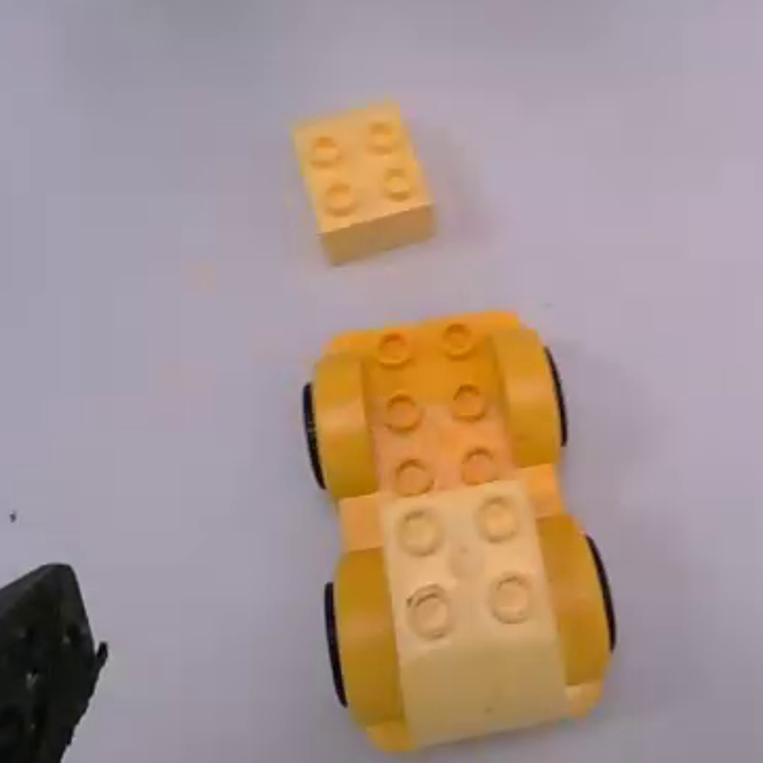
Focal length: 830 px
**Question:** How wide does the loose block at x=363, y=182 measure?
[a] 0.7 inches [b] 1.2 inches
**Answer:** [b] 1.2 inches

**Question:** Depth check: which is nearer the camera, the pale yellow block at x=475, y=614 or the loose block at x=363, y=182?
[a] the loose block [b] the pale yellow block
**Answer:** [b] the pale yellow block

